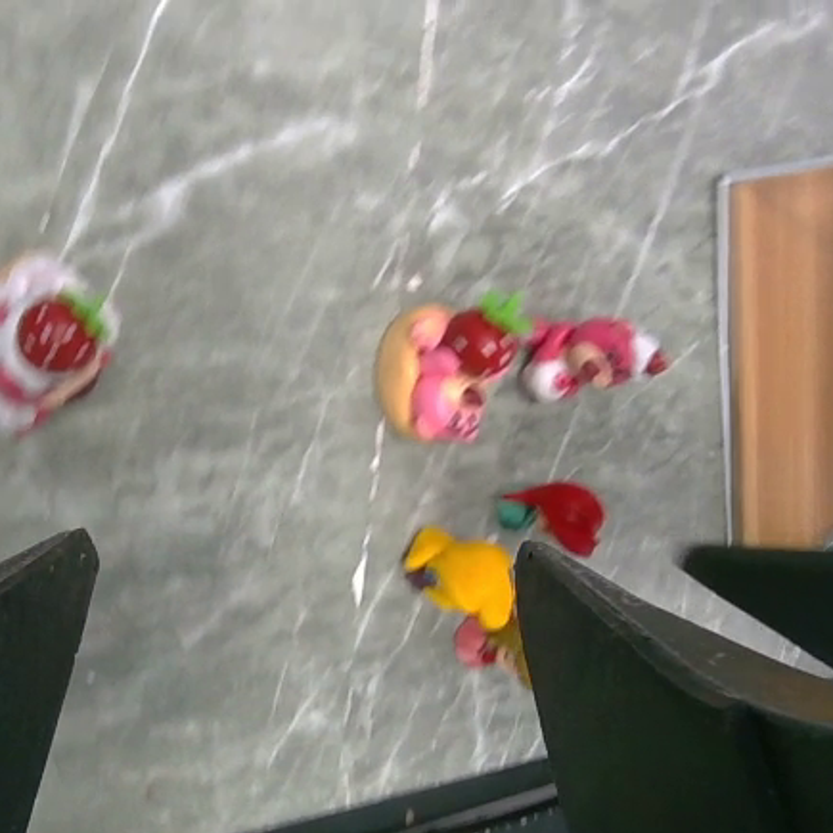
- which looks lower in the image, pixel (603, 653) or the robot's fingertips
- pixel (603, 653)
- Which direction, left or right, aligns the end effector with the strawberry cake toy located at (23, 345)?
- left
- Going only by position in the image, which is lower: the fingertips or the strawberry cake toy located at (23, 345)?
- the fingertips
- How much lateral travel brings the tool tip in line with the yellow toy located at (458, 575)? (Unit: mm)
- right: 62 mm
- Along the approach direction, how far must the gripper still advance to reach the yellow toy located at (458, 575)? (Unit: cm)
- 9.4 cm
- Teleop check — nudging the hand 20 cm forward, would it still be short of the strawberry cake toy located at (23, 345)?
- no
